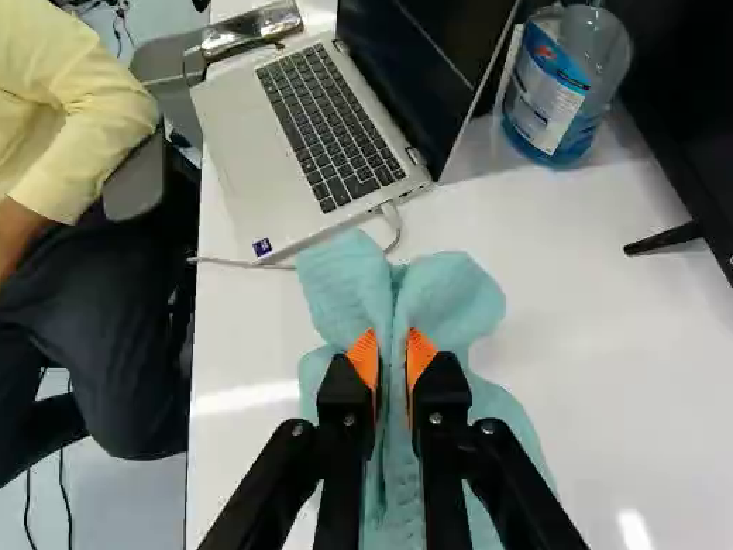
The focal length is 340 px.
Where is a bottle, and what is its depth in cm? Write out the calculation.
Pixel: (563, 85)
Opposite edges: (517, 60), (609, 102)
Apparent span = √((609 - 517)² + (102 - 60)²) = 101 px
Real span ≈ 9.7 cm
Distance = focal length · real span / apparent span = 340 · 9.7 / 101 = 32.7 cm
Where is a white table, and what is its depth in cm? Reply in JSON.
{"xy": [616, 398], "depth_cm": 28.5}
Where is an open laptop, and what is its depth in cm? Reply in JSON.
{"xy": [238, 144], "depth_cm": 42.4}
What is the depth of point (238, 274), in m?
0.368
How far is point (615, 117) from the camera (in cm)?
40.3
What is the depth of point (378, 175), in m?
0.385
